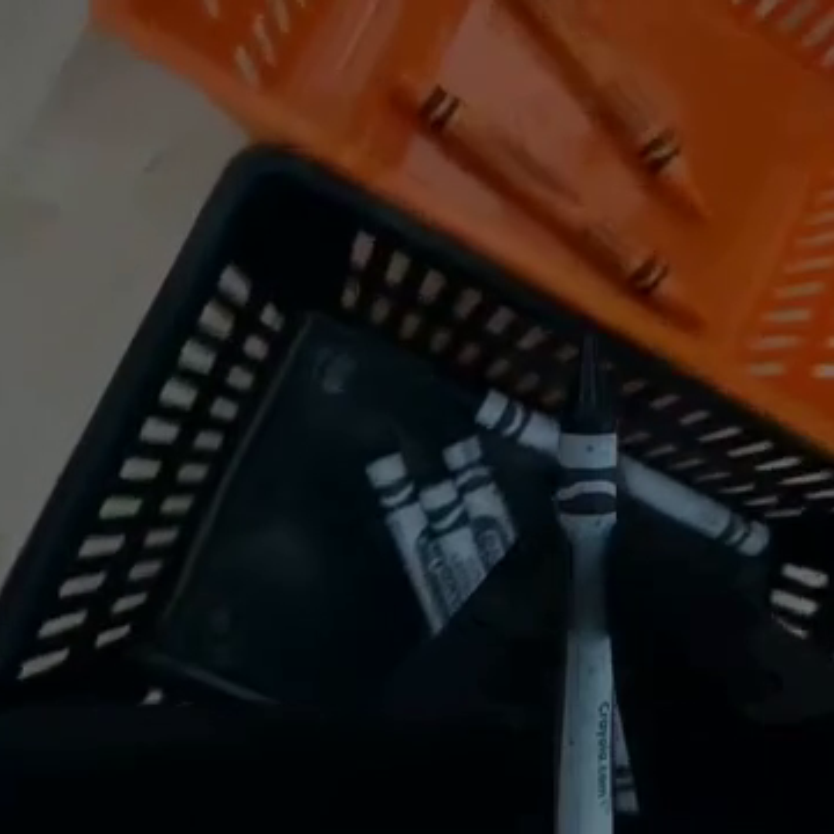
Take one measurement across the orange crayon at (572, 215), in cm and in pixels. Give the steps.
Physical size ≈ 8.7 cm
Edges: (403, 78), (700, 319)
Size in the image = √((700 − 403)² + (319 − 78)²) = 382 px
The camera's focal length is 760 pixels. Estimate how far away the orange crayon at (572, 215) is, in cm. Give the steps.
Distance = focal length × physical size / size in the image = 760 × 8.7 / 382 = 17.3 cm
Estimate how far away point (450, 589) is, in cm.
16.2
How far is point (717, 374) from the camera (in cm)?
12.5
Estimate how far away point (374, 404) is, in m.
0.164
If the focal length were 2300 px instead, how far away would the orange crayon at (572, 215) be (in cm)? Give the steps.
Distance = focal length × physical size / size in the image = 2300 × 8.7 / 382 = 52.4 cm
